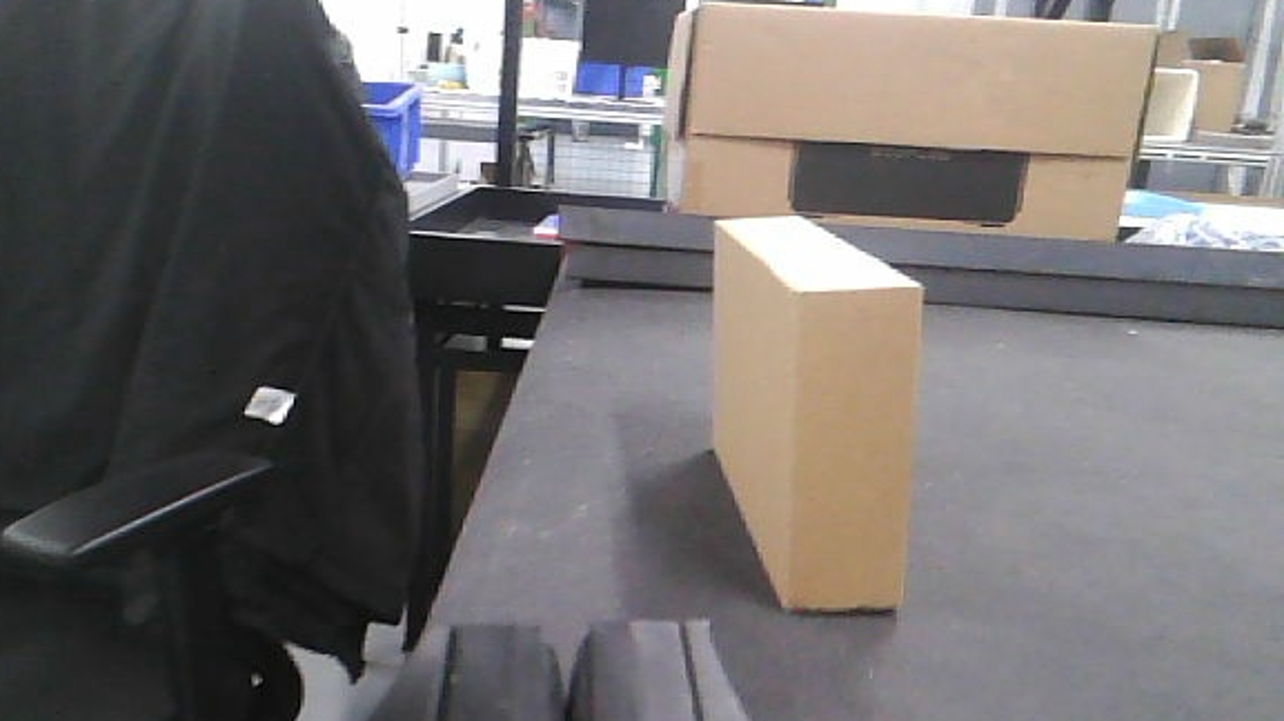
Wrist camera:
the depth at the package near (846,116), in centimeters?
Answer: 106.6 cm.
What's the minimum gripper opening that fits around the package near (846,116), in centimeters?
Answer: 20.0 cm.
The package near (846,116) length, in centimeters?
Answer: 44.9 cm.
